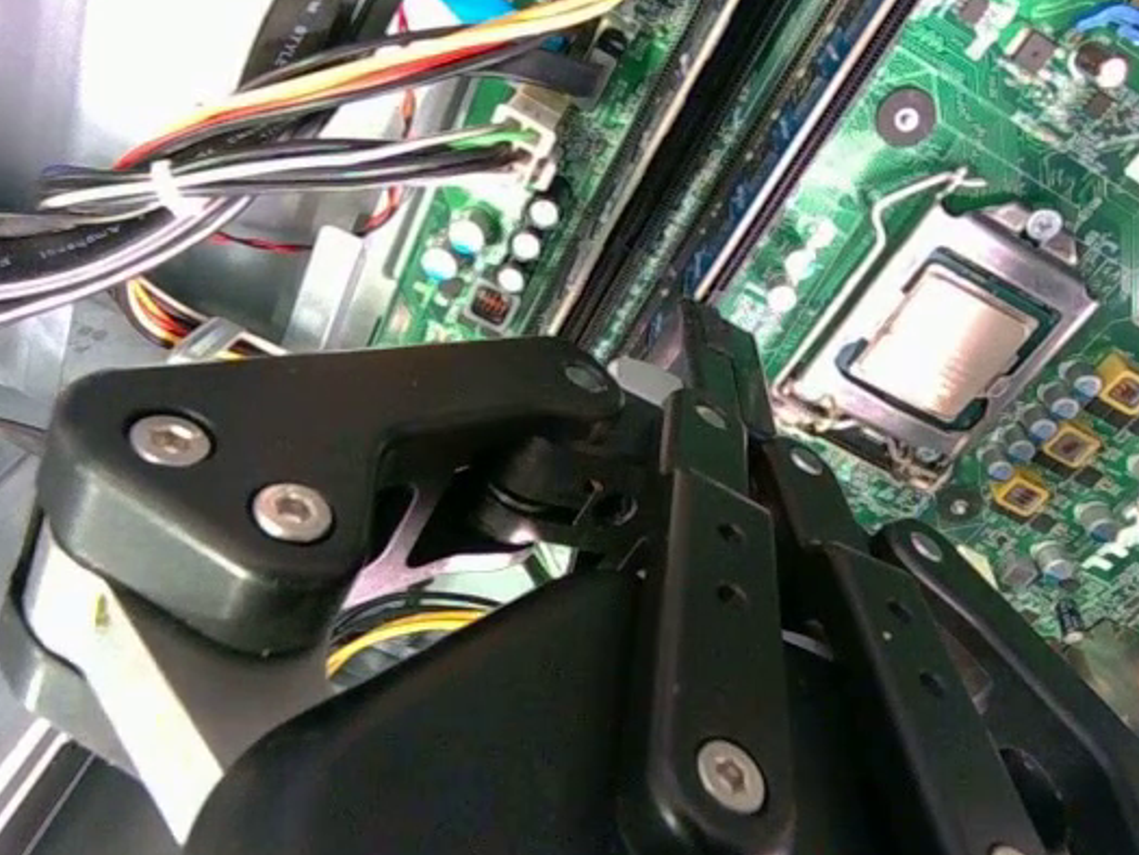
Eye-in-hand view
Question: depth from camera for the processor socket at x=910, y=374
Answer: approx. 20.3 cm

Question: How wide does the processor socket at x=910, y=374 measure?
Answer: approx. 6.6 cm

